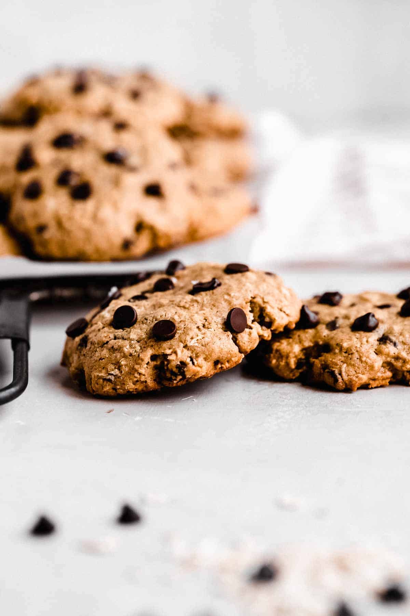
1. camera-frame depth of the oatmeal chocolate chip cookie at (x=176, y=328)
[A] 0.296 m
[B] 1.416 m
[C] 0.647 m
[A]
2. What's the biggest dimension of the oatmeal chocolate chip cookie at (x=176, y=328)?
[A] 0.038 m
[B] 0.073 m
[B]
